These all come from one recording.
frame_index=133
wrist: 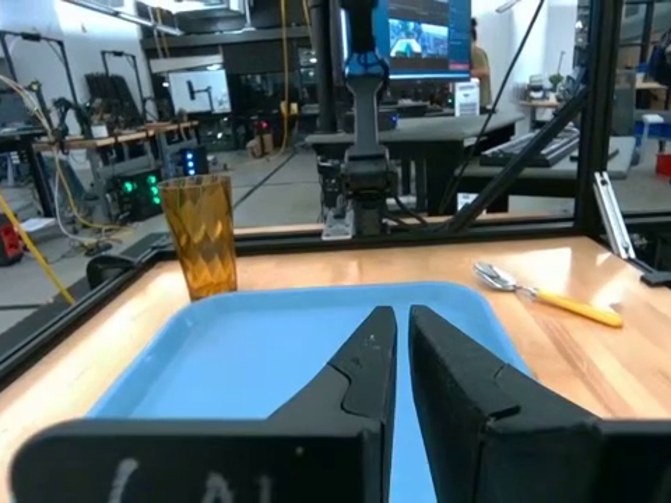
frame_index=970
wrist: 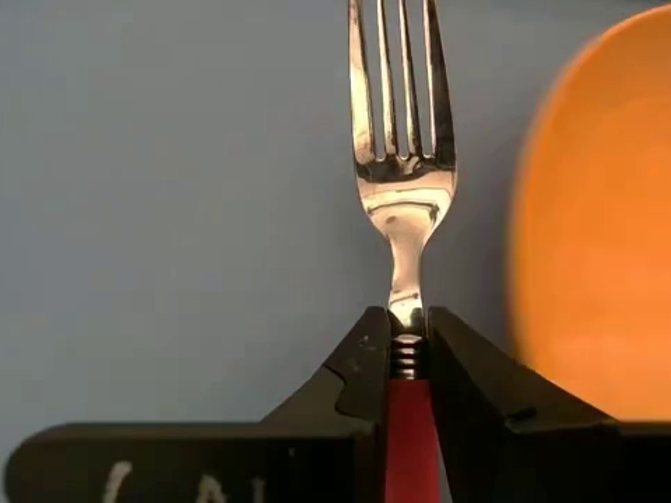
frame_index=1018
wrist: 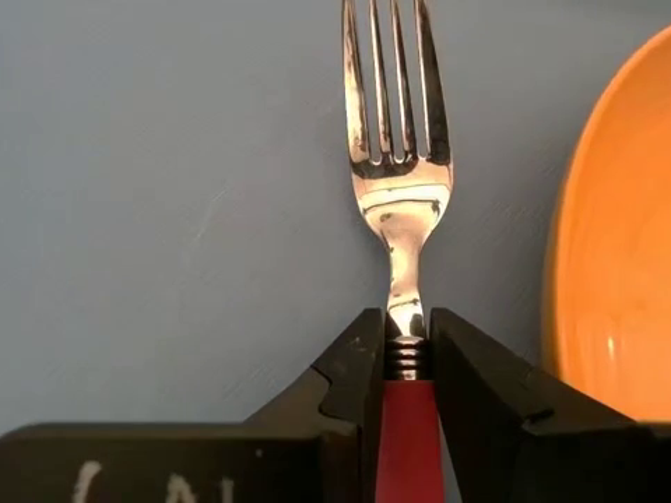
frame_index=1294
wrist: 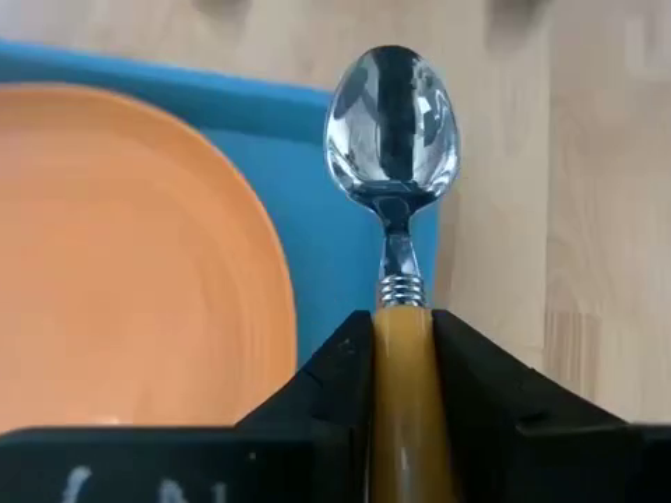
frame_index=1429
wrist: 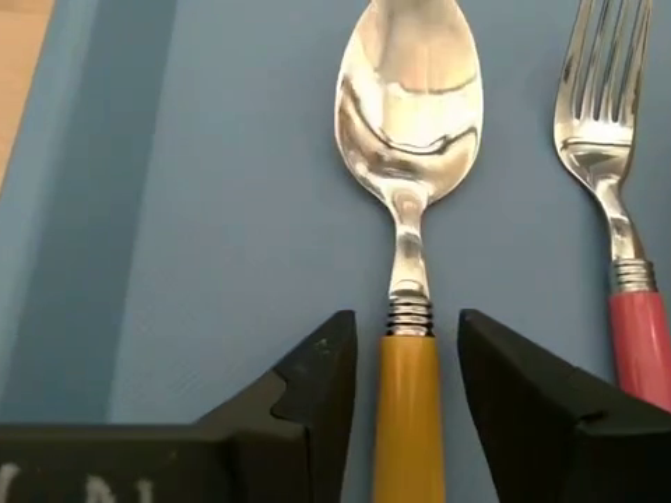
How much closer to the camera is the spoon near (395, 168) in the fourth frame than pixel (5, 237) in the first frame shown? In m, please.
3.78

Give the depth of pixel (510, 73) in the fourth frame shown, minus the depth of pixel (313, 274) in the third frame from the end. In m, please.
0.15

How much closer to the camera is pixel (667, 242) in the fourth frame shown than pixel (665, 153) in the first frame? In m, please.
3.95

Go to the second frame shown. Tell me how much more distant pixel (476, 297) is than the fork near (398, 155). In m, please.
0.03

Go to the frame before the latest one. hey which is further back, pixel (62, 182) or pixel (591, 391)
pixel (62, 182)

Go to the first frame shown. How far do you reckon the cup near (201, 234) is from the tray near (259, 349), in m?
0.15

